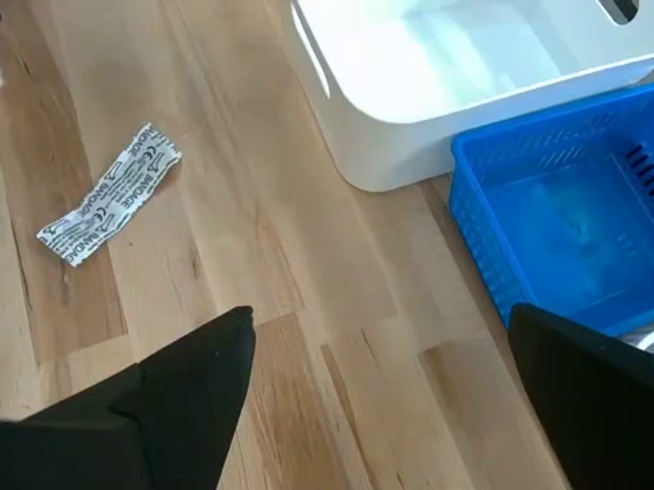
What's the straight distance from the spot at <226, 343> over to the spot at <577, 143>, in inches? Roughly 9.9 inches
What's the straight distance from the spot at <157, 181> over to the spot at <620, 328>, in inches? Roughly 9.7 inches
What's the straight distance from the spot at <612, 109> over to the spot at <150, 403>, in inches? Roughly 10.6 inches
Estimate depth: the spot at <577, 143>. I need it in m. Roughly 0.254 metres
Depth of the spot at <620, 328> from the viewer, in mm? Roughly 189 millimetres
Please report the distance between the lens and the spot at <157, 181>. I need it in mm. Roughly 252 millimetres
